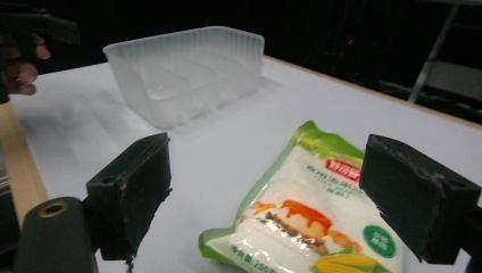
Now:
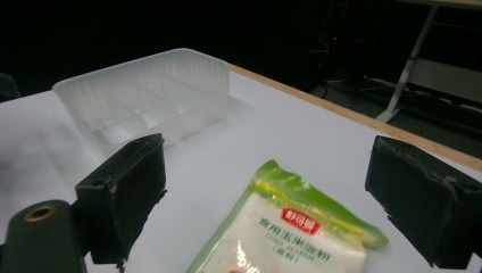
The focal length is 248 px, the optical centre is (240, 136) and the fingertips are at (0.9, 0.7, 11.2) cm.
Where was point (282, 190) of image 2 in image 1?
[324, 145]
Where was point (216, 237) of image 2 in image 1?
[267, 176]
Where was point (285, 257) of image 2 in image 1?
[336, 194]
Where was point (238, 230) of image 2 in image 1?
[288, 171]
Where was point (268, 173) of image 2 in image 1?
[309, 132]
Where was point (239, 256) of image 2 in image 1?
[293, 190]
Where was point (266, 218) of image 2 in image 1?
[312, 166]
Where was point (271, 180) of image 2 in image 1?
[311, 137]
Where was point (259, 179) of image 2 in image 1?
[301, 135]
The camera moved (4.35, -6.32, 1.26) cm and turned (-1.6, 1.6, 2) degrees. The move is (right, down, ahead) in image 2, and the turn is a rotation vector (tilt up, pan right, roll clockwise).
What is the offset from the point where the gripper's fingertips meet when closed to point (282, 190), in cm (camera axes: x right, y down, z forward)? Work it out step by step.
Same point in image 1: (324, 145)
Lens distortion: small
Without the rotation = (324, 145) rotated by (1.6, -1.6, -2) degrees = (316, 135)
Shift in y = 135 - 190 = -55 px
Pixels from centre = 135 - 136 = -1 px
Depth = (focal length * move down - pixels from centre * move ahead) / shift = (248 * (-6.32) - (-1) * 1.26) / (-55) = (-1567.36 - (-1.26)) / (-55) = -1566.1 / (-55) = 28.5 cm
Right of the camera = (x - centre x) * depth / focal length = (282 - 240) * 28.5 / 248 = 4.8 cm
Down from the camera = (y - centre y) * depth / focal length = (190 - 136) * 28.5 / 248 = 6.2 cm
Offset = (right, down, depth) - fingertips = (4.8, 6.2, 28.5) - (0.9, 0.7, 11.2) = (3.9, 5.5, 17.3) cm
Between the fingers? no
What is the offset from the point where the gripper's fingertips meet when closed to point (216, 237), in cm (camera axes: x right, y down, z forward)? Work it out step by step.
Same point in image 1: (267, 176)
Lens distortion: small
Without the rotation = (267, 176) rotated by (1.6, -1.6, -2) degrees = (261, 168)
Shift in y = 168 - 237 = -69 px
Pixels from centre = 168 - 136 = 32 px
Depth = (focal length * move down - pixels from centre * move ahead) / shift = (248 * (-6.32) - 32 * 1.26) / (-69) = (-1567.36 - 40.32) / (-69) = -1607.68 / (-69) = 23.3 cm
Right of the camera = (x - centre x) * depth / focal length = (216 - 240) * 23.3 / 248 = -2.3 cm
Down from the camera = (y - centre y) * depth / focal length = (237 - 136) * 23.3 / 248 = 9.5 cm
Offset = (right, down, depth) - fingertips = (-2.3, 9.5, 23.3) - (0.9, 0.7, 11.2) = (-3.2, 8.8, 12.1) cm
Between the fingers? no
